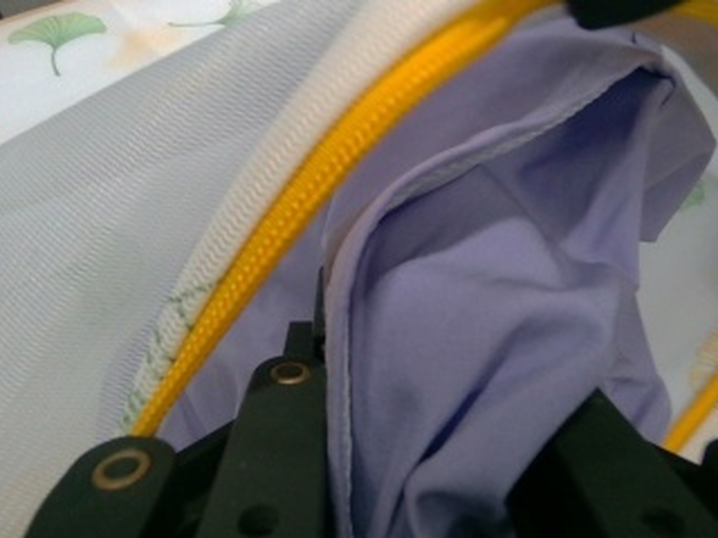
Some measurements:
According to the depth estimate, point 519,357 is 69 millimetres from the camera.
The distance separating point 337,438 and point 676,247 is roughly 188 millimetres.
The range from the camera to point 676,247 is 199 millimetres.
